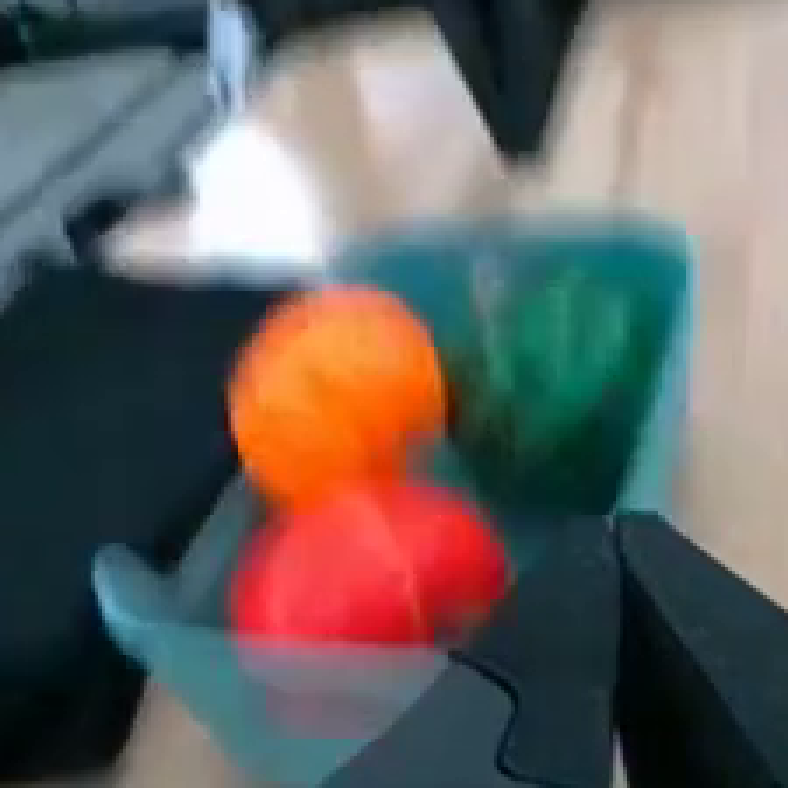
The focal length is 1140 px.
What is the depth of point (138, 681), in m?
0.28
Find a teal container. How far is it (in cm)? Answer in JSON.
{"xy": [292, 705], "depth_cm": 22.1}
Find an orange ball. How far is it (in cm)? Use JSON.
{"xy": [337, 376], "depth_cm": 25.2}
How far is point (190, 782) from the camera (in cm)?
25.4
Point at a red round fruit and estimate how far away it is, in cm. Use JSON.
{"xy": [369, 569], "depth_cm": 21.9}
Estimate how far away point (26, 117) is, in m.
3.33
